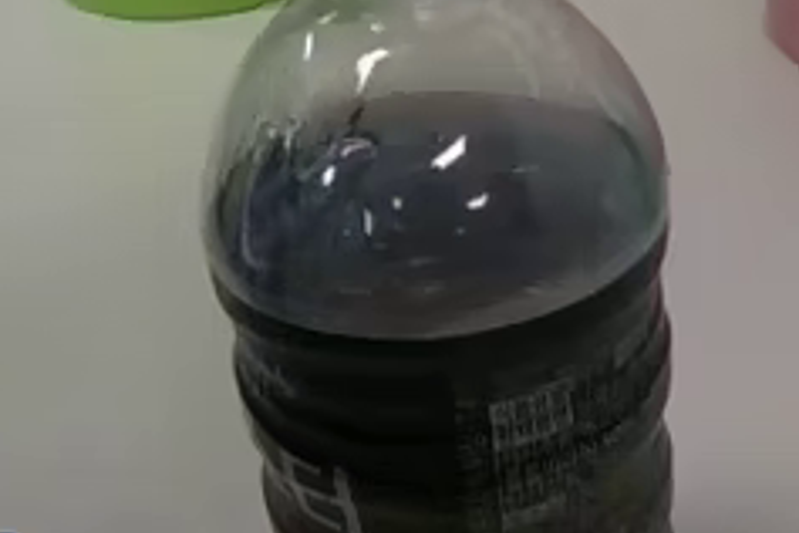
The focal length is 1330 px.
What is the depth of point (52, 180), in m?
0.451
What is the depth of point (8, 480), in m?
0.324
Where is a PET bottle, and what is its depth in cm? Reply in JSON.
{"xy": [446, 345], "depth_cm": 17.3}
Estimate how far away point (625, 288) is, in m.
0.183
